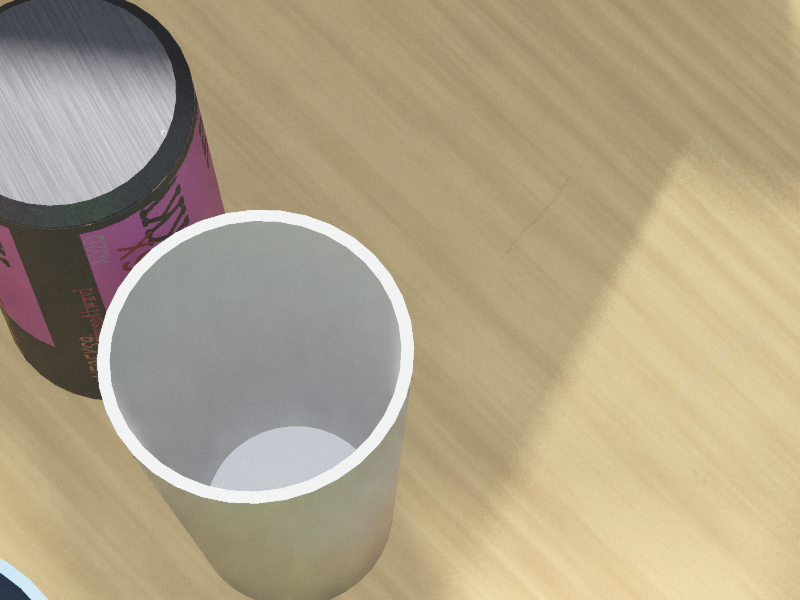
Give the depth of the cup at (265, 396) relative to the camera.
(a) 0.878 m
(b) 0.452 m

a

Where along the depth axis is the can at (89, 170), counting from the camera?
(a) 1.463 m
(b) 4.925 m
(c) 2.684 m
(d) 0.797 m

d

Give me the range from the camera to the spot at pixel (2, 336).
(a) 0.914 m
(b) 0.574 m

a

